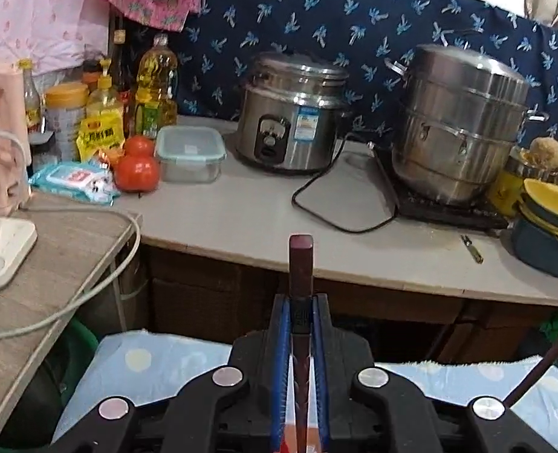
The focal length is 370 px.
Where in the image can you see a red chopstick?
(285,450)

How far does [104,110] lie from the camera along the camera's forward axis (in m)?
0.701

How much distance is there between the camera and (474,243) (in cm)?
72.9

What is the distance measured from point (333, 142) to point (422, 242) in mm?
334

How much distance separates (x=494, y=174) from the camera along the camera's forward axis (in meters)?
0.737

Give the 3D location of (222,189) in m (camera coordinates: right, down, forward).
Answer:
(-0.117, -0.075, 0.764)

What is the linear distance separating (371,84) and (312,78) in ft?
1.091

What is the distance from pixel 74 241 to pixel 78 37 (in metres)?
0.622

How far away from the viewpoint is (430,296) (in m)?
0.734

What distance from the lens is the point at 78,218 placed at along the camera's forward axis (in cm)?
54.7

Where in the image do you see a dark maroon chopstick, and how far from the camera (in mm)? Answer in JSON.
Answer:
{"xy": [300, 274], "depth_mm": 112}

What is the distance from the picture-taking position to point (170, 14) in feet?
2.836

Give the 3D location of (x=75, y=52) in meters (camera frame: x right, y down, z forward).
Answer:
(-0.539, -0.444, 0.789)

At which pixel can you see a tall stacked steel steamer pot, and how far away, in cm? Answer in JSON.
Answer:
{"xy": [460, 131], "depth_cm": 65.7}

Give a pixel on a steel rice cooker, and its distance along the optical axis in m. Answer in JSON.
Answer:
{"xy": [291, 116], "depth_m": 0.773}

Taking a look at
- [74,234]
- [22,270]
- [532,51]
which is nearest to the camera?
[22,270]

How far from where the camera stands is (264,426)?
0.069 metres

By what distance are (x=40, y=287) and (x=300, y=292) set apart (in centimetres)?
43.6

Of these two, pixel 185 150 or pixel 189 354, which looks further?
pixel 185 150

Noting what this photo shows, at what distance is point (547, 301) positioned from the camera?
1.930ft

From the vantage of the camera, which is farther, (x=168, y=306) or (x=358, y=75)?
(x=358, y=75)
